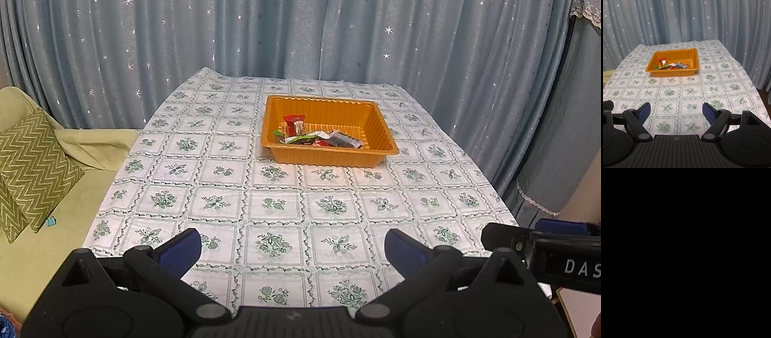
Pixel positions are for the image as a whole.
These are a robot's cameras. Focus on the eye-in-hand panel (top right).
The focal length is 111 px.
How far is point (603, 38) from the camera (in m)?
1.044
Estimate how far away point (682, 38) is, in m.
1.001
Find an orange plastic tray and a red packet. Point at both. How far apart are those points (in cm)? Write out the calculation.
Orange plastic tray: pixel (695, 58), depth ≈ 60.8 cm
Red packet: pixel (662, 61), depth ≈ 65.3 cm
Offset in the image plane ≈ 18.9 cm
Depth offset = 65.3 − 60.8 = 4.5 cm
Straight-line distance = √(offset in the image plane² + depth offset²) = √(18.9² + 4.5²) = 19.4 cm
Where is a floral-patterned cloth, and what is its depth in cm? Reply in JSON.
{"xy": [688, 92], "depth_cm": 49.1}
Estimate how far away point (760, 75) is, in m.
1.203
